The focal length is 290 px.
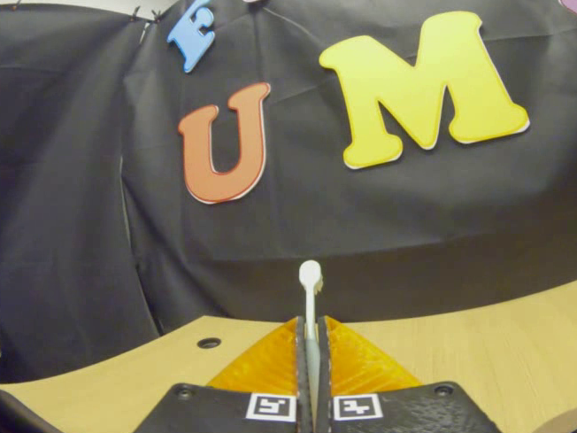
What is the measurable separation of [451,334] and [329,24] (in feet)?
2.532

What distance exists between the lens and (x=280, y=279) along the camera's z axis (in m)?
0.634

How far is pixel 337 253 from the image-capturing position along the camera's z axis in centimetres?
55.5

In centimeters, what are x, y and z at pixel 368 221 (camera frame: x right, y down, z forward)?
(14.9, 1.3, 51.6)

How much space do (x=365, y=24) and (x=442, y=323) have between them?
716mm

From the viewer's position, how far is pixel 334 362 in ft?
0.321

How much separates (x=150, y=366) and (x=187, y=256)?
382 mm

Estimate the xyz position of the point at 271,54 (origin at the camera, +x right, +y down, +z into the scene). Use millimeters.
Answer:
(-53, -450, 596)

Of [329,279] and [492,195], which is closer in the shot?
[492,195]

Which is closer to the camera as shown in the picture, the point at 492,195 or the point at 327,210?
the point at 492,195

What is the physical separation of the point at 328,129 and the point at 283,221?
23.7cm

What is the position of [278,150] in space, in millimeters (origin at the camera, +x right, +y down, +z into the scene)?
(-24, -161, 604)

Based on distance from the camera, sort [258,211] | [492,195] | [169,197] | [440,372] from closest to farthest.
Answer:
[440,372]
[492,195]
[258,211]
[169,197]

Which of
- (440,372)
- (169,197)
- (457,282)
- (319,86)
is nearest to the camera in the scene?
(440,372)

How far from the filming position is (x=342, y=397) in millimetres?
70

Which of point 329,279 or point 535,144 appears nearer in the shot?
point 535,144

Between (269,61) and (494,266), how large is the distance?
0.714 m

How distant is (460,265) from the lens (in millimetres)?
442

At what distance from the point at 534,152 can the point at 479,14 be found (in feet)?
1.093

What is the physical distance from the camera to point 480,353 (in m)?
0.314

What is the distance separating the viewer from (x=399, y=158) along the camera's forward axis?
47.0 centimetres

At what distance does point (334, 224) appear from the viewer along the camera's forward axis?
0.552 m

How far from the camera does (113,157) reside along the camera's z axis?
831 millimetres
